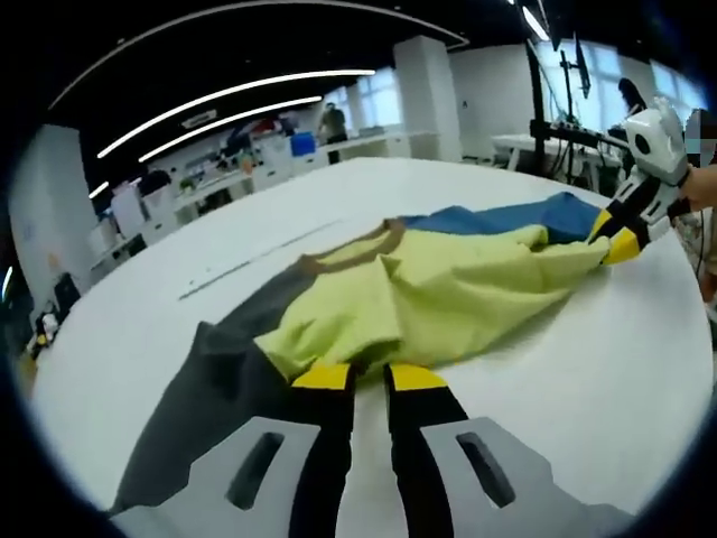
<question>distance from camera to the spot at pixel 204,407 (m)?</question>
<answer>0.12 m</answer>
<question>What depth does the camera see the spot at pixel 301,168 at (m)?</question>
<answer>2.10 m</answer>
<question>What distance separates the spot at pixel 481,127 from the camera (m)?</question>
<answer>3.41 m</answer>
